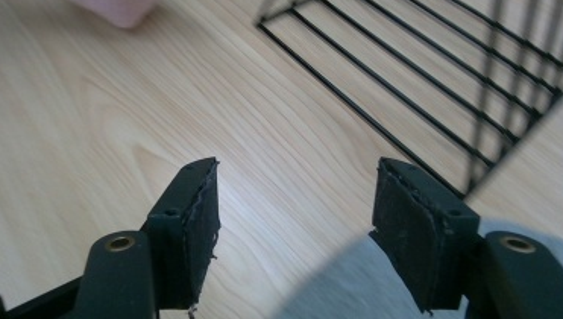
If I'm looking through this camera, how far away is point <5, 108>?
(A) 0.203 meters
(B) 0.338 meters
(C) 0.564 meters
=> A
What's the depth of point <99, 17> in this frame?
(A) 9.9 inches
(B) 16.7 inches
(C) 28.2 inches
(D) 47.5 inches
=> A
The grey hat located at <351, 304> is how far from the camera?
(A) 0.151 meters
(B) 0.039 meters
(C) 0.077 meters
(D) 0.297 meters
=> A
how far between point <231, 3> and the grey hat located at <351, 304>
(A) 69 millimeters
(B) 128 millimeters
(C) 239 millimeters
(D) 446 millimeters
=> C
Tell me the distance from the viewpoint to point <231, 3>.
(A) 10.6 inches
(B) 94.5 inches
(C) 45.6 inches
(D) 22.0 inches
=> A
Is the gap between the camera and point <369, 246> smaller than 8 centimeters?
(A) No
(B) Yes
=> A
